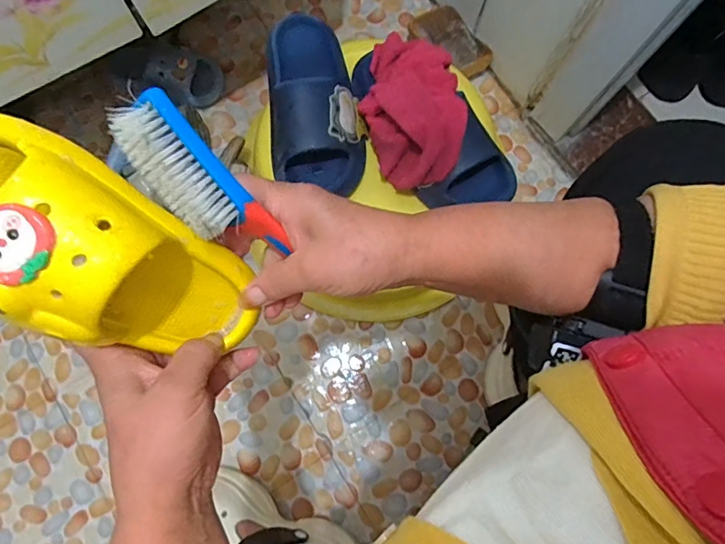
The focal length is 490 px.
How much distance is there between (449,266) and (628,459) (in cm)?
14.0

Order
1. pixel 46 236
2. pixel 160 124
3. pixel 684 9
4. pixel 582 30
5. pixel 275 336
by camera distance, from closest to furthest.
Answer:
pixel 46 236 → pixel 160 124 → pixel 684 9 → pixel 582 30 → pixel 275 336

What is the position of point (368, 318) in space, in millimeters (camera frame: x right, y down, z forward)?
(9, 73, 784)

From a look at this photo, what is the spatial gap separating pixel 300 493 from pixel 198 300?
51.1 cm

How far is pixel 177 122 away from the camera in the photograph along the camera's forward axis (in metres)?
0.269

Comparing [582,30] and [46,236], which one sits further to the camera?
[582,30]

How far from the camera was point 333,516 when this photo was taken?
0.728 metres

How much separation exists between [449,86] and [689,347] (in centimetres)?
46.7

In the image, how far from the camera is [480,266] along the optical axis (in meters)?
0.292

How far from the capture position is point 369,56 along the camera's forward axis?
2.125ft

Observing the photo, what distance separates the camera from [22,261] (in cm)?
22.2

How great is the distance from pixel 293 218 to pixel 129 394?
0.135 meters

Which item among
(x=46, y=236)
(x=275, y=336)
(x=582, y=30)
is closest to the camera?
(x=46, y=236)

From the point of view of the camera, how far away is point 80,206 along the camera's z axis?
23.0 cm

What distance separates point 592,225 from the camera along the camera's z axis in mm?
286

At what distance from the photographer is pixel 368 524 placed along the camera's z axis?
72.5cm

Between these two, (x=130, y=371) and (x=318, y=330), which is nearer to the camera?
(x=130, y=371)

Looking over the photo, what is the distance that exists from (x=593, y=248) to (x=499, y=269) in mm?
56

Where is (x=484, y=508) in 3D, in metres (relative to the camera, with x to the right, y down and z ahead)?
(0.052, 0.100, 0.214)

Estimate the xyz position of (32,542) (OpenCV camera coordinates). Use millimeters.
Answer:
(-463, 378, 719)

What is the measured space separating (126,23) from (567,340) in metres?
0.565

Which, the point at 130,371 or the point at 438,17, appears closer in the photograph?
the point at 130,371

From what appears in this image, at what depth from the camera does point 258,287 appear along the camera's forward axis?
1.035 ft
